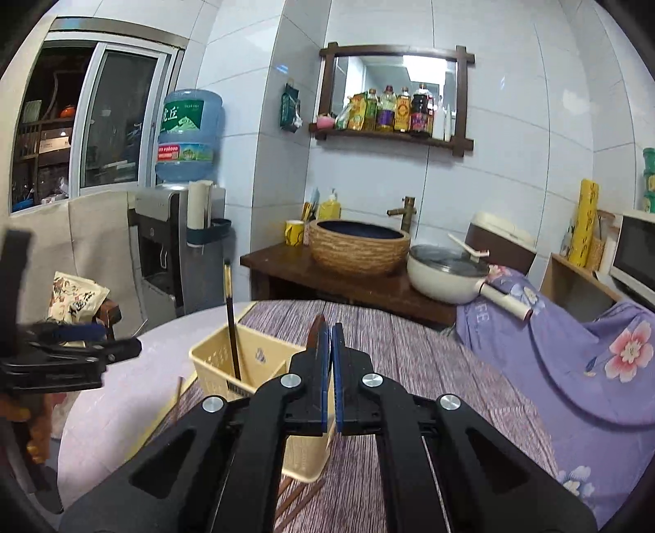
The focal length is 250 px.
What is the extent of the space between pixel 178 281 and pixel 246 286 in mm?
305

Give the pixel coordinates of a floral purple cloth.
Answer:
(592, 360)

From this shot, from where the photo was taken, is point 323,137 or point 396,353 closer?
point 396,353

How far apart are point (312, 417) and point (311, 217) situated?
1197mm

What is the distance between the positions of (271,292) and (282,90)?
85.7 centimetres

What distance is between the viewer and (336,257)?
0.824 meters

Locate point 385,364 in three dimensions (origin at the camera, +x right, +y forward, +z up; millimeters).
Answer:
(109, 441, -187)

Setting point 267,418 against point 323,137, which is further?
point 323,137

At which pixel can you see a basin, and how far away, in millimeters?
[358, 246], 781 millimeters

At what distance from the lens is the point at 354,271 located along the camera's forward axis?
0.827 m

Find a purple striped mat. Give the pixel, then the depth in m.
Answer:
(430, 360), 0.456 m

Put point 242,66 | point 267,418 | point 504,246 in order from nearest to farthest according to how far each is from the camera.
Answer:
point 267,418 < point 504,246 < point 242,66

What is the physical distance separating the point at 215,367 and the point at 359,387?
0.689 ft

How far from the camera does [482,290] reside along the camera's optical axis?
2.083ft

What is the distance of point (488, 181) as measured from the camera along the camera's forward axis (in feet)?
2.957

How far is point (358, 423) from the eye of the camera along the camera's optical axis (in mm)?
65

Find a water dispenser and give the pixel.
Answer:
(179, 246)

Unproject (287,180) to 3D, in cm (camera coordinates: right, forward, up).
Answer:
(-18.5, 111.5, 39.1)

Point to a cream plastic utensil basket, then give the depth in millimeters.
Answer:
(226,361), 247 millimeters

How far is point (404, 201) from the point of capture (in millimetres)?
1005

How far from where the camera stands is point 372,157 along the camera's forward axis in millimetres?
1095

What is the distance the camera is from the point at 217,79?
2.841ft
